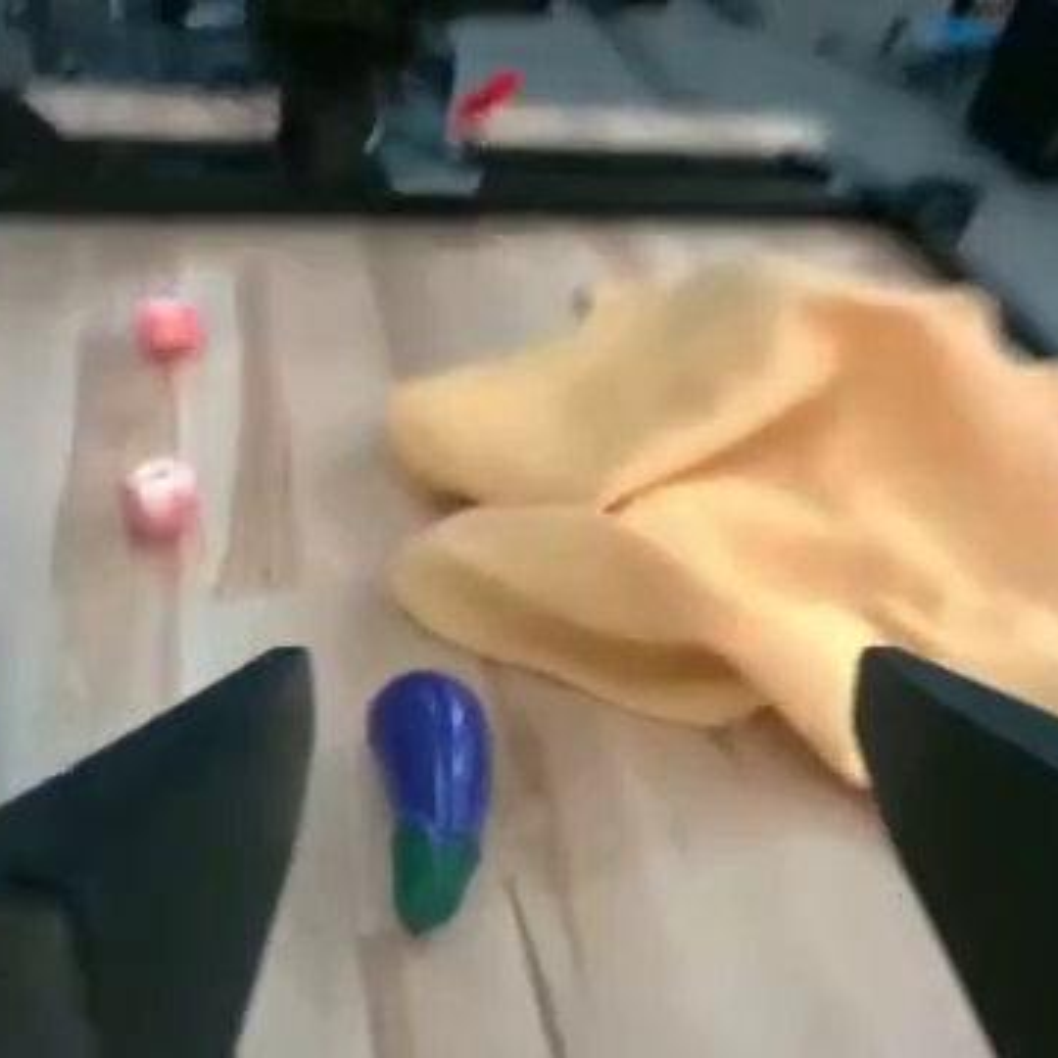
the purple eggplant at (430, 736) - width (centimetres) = 2.7
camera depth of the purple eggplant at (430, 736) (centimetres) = 27.5
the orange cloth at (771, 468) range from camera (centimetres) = 39.3
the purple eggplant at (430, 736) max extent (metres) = 0.070
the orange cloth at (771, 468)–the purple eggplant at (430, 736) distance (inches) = 7.6
